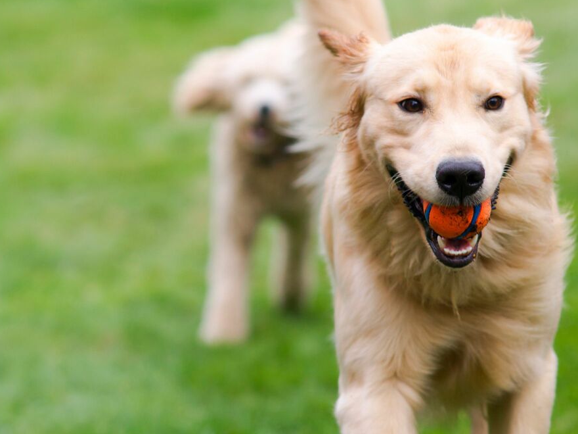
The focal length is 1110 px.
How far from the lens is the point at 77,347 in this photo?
22.7ft

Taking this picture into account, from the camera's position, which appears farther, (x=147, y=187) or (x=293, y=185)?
(x=147, y=187)

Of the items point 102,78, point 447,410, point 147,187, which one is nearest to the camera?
point 447,410

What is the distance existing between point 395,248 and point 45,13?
463 inches

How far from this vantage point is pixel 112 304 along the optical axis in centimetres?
754

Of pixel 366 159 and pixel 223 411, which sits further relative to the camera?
pixel 223 411

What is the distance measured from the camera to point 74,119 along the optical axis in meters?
11.4

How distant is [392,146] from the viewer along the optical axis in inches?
136

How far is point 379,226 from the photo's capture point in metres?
3.66

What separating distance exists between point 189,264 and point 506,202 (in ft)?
17.2

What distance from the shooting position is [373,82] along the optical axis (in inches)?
142

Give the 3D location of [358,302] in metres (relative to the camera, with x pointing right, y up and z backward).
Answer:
(0.23, -0.28, -3.70)

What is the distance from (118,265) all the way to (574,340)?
3.60m

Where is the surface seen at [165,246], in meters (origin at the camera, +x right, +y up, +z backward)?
(-0.98, -0.24, -8.86)

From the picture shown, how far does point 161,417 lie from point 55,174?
492 cm

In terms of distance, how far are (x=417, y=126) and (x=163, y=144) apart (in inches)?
301

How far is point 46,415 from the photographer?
575 cm

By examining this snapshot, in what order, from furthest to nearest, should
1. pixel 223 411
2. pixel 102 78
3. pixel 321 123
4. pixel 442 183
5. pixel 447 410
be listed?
pixel 102 78 > pixel 223 411 > pixel 321 123 > pixel 447 410 > pixel 442 183

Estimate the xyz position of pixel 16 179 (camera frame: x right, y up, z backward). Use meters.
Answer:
(-2.43, 0.33, -10.03)

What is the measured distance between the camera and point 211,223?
8.58 m

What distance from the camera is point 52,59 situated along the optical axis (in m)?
13.1

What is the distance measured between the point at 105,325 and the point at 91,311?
261 millimetres

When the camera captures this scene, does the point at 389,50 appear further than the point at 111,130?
No
